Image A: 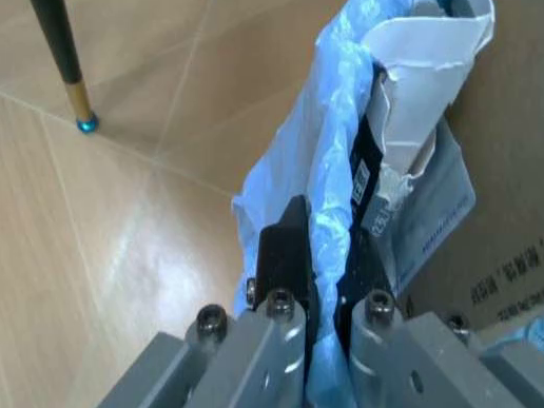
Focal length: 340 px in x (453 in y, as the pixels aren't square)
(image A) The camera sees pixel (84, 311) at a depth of 21 inches.
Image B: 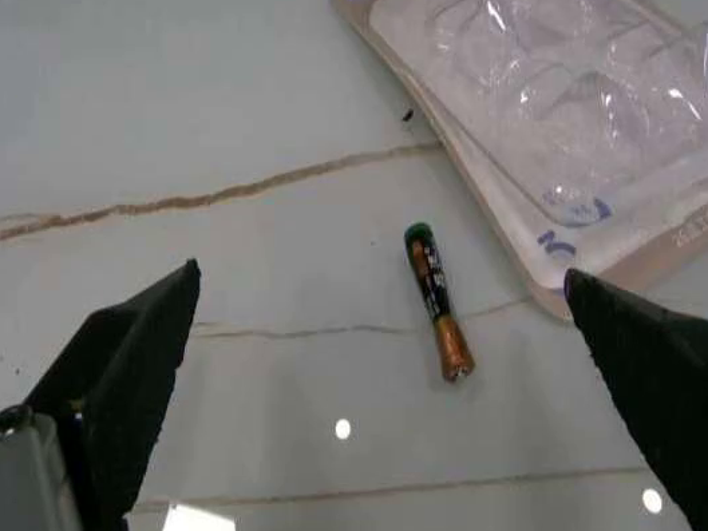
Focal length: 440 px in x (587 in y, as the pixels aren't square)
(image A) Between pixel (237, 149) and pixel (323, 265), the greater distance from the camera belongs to pixel (237, 149).
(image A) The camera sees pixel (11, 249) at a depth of 22 inches.
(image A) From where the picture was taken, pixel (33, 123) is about 24 inches away.
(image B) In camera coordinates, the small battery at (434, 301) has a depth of 6 inches.
